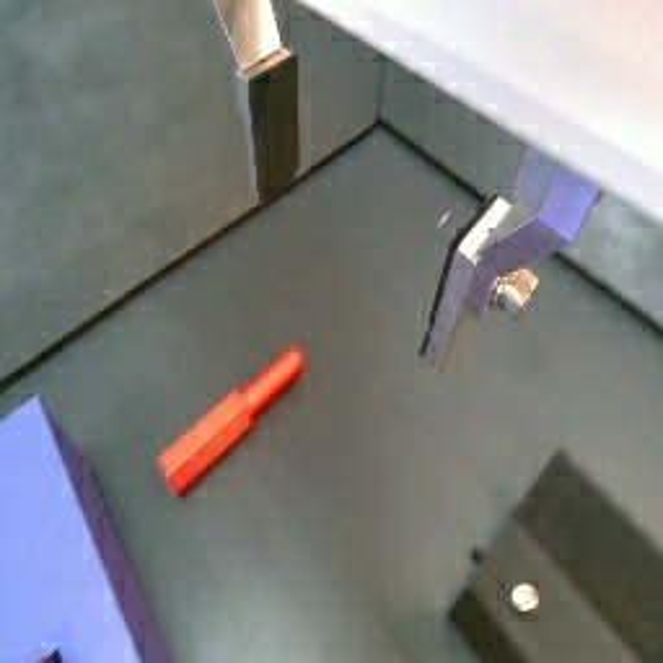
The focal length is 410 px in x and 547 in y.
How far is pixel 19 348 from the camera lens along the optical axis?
282 mm

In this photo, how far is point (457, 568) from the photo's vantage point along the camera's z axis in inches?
8.88

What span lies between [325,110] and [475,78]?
34.9cm

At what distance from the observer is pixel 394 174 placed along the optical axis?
39.4cm

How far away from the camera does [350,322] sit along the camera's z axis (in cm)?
30.8

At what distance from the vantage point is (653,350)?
0.294 metres

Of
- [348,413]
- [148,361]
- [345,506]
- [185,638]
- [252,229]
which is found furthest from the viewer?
[252,229]

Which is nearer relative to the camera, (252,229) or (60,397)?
(60,397)

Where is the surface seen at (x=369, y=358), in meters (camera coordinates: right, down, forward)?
(0.032, 0.013, 0.293)

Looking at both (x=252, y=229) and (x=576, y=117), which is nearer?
(x=576, y=117)

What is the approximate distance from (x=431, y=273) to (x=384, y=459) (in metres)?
0.132

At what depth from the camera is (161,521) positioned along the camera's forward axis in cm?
23.9

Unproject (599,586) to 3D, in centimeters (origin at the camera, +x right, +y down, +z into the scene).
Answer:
(14.2, 9.7, 20.7)

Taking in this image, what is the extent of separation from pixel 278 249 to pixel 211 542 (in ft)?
0.608

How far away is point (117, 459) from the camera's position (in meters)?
0.257

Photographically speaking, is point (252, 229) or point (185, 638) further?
point (252, 229)

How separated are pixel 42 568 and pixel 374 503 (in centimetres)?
16.7

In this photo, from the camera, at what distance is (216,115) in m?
0.342

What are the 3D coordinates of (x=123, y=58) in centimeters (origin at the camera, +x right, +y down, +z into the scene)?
(-15.3, -15.8, 30.7)

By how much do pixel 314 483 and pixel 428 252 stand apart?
7.07 inches

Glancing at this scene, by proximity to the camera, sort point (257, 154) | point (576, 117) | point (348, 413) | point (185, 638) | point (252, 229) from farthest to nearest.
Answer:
point (252, 229)
point (348, 413)
point (185, 638)
point (257, 154)
point (576, 117)

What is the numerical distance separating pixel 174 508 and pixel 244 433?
0.053 metres

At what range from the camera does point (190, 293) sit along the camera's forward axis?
1.062 ft
